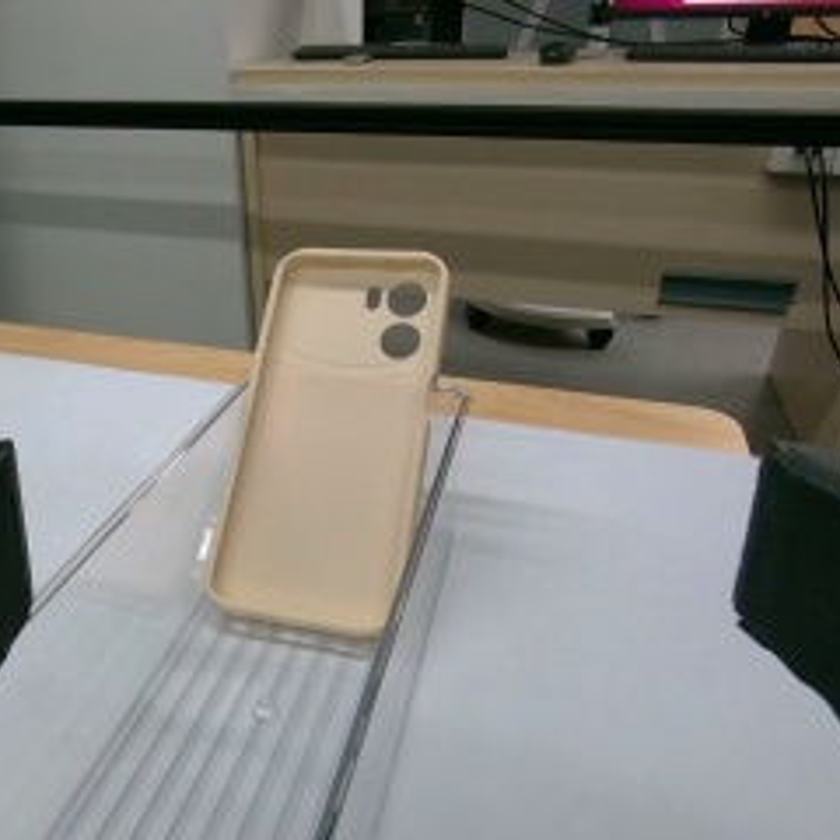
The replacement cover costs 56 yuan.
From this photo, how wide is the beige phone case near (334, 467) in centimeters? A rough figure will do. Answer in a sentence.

The breadth of the beige phone case near (334, 467) is about 8 centimetres.

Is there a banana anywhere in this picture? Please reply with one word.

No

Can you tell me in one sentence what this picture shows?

A beige phone case leans inside a clear plastic bin on a white-topped table, with a desk holding keyboards and a mouse in the background.

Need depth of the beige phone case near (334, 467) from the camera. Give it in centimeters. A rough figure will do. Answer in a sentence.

From where the picture was taken, the beige phone case near (334, 467) is about 31 centimetres away.

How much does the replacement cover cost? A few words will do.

56 yuan

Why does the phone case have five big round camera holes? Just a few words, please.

It only has two big round holes.

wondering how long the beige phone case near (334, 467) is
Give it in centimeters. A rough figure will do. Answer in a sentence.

The longest side of the beige phone case near (334, 467) is approximately 17 centimetres.

